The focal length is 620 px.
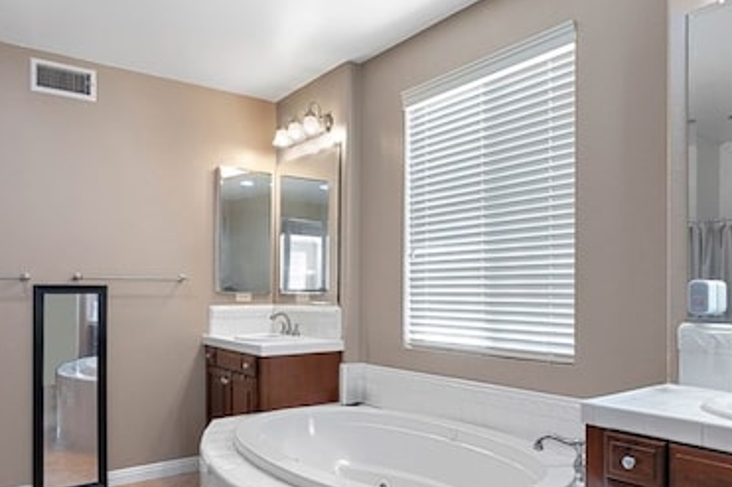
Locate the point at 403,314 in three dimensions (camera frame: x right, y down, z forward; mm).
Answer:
(215, 400, 3393)

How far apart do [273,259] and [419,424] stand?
1.96 m

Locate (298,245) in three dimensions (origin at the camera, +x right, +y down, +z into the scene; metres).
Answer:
(-0.44, 0.02, 4.23)

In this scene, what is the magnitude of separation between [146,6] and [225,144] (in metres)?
1.35

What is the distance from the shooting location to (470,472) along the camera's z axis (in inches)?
103

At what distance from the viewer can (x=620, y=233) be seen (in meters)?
2.27

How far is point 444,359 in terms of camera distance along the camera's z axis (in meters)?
3.09

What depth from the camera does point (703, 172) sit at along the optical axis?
6.41ft

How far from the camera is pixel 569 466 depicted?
6.86 ft

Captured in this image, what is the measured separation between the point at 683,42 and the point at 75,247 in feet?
11.2

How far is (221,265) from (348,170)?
1.20 m

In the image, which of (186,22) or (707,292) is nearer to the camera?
(707,292)

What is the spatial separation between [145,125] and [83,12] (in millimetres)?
940

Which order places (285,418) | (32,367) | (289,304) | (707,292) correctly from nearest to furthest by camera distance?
1. (707,292)
2. (285,418)
3. (32,367)
4. (289,304)

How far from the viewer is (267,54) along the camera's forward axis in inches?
148

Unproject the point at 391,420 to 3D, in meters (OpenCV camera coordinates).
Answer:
(0.14, 0.90, 3.06)

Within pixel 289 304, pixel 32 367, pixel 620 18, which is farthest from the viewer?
pixel 289 304

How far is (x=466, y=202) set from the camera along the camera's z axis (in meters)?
3.06

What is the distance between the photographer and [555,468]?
6.81 ft

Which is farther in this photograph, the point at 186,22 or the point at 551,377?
the point at 186,22

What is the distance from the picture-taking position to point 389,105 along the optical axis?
3.60 meters

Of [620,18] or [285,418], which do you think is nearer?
[620,18]

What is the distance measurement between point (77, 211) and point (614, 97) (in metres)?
3.11
